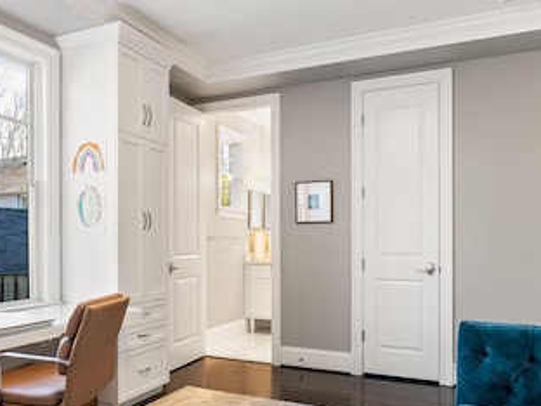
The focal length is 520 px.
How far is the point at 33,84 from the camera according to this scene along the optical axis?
3521 millimetres

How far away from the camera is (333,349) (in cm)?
459

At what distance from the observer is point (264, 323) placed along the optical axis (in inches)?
252

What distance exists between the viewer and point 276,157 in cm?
489

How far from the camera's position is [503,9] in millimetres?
3774

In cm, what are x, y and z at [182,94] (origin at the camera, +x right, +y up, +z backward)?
(-88, 106, -514)

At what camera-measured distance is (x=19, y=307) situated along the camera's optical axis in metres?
3.21

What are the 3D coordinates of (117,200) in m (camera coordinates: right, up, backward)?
(-1.03, 0.02, -3.39)

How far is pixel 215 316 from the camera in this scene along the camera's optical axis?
5.51 meters

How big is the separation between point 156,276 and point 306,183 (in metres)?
1.68

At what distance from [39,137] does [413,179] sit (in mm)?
2920

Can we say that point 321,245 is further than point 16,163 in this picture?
Yes

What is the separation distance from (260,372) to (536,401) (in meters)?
2.64

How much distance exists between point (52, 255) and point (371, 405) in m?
2.47

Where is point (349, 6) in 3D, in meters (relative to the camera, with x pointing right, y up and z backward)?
(0.50, 1.30, -3.63)

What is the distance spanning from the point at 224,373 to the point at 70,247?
176cm

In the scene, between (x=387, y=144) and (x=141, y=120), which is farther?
(x=387, y=144)

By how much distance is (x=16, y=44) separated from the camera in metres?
3.31

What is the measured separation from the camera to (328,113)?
15.5ft

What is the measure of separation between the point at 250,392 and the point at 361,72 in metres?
2.77

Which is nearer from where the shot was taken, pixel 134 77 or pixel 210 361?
pixel 134 77
